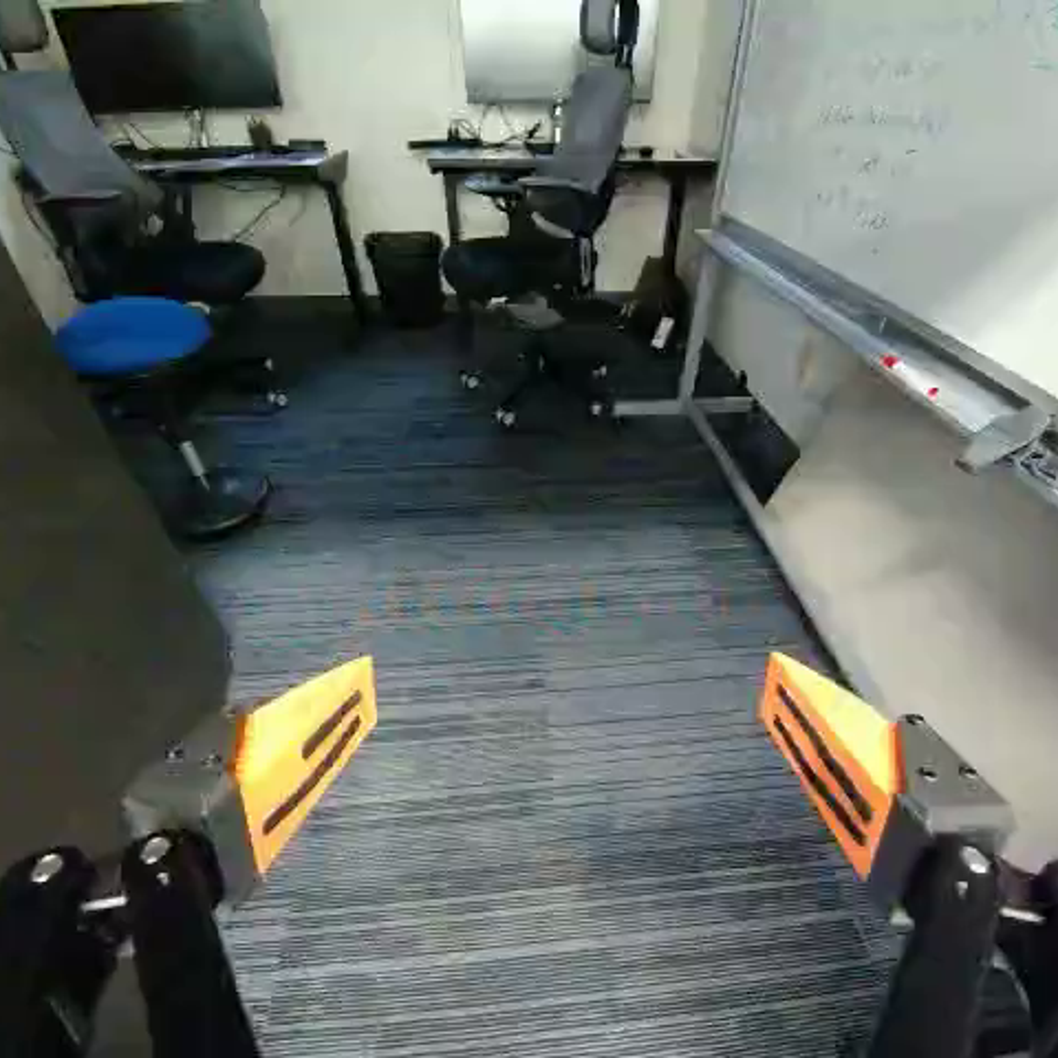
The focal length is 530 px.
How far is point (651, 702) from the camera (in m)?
1.138
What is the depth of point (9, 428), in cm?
62.6
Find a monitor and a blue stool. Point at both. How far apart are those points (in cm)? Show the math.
Monitor: at (142, 56), depth ≈ 205.5 cm
Blue stool: at (131, 347), depth ≈ 115.9 cm
Gap across the image ≈ 172.7 cm
Depth gap = 205.5 − 115.9 = 89.6 cm
Straight-line distance = √(gap across the image² + depth gap²) = √(172.7² + 89.6²) = 194.6 cm
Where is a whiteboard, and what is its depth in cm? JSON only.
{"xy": [1012, 166], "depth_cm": 65.4}
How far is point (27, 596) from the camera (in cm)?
61.4
